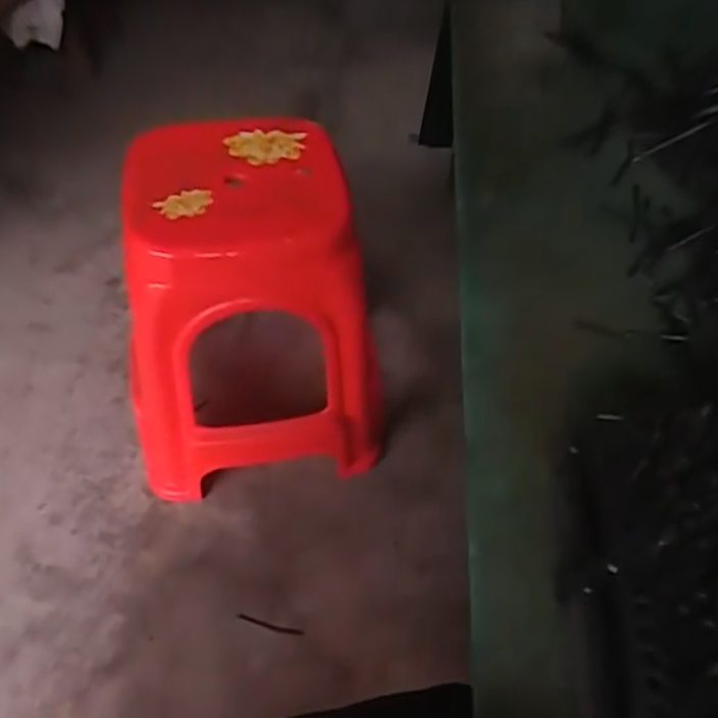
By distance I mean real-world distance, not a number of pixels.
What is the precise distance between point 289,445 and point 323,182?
0.379 meters

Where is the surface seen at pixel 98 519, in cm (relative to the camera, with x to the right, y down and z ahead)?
(-40.9, 25.2, 112.4)

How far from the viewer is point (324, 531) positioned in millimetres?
1106

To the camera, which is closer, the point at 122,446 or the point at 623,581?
the point at 623,581

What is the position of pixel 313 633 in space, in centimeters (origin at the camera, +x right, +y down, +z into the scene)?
(-6.4, 38.9, 101.5)

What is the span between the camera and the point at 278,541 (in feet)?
3.594

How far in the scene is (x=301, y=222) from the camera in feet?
2.816

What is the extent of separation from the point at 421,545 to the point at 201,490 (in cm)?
34.9

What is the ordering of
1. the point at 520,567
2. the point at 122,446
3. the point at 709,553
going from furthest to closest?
the point at 122,446, the point at 520,567, the point at 709,553

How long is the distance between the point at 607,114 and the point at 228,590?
2.675ft

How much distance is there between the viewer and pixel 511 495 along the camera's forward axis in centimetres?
51.6

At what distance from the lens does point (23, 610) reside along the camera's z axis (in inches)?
40.48

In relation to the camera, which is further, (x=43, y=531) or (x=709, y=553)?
(x=43, y=531)

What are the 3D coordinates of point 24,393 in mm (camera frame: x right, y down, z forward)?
(-608, 62, 1306)

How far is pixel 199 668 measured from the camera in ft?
3.208

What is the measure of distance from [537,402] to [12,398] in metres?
1.061

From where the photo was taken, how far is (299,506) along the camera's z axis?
112.6cm

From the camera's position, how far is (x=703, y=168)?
74.4cm

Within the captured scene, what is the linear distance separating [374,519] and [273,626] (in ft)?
0.703

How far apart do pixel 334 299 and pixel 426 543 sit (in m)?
0.409

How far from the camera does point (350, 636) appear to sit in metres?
1.008

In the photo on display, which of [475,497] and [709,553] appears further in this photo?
[475,497]

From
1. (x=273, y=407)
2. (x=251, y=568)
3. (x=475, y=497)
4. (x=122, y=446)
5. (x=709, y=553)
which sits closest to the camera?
(x=709, y=553)
